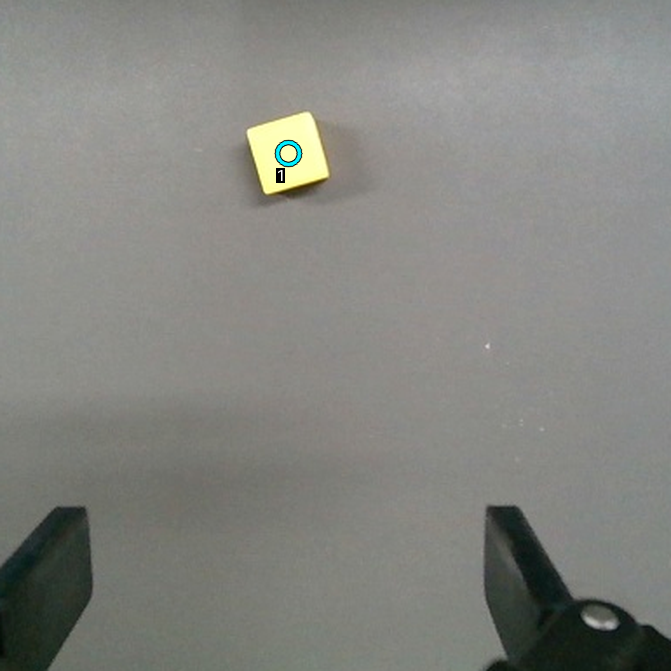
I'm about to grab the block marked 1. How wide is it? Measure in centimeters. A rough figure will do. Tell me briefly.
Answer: Best guess: 5 cm.
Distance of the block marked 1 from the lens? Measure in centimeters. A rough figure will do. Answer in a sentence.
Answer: Its depth is about 50 cm.
